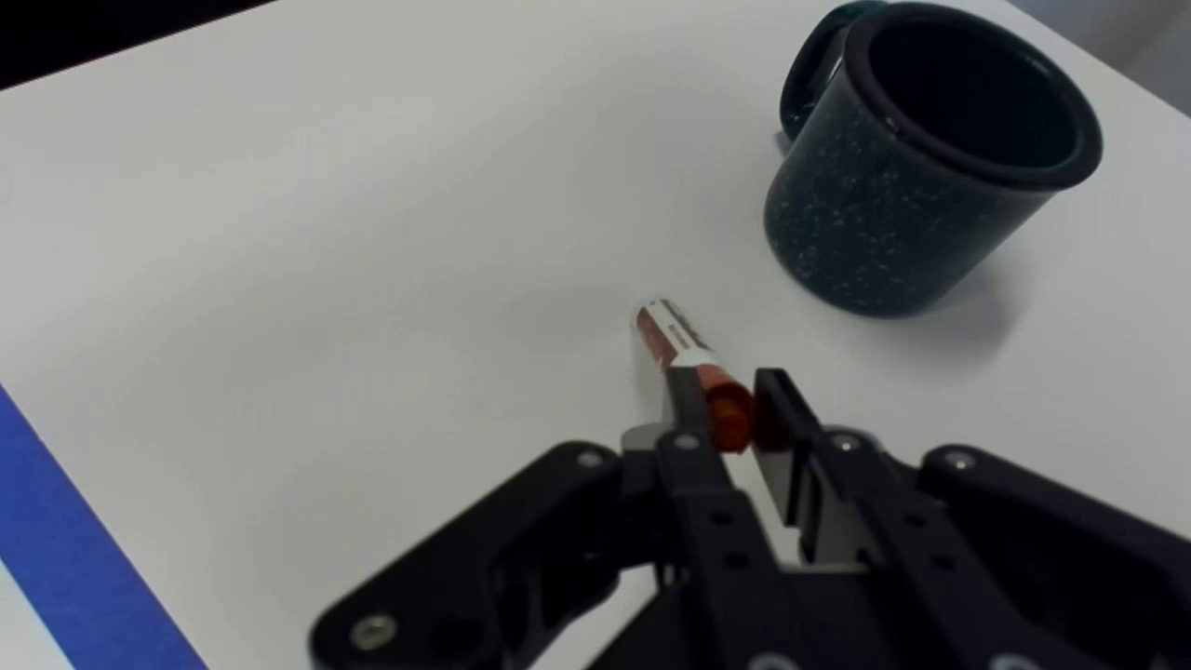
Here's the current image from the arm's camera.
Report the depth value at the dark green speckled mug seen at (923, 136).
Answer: 9.1 inches
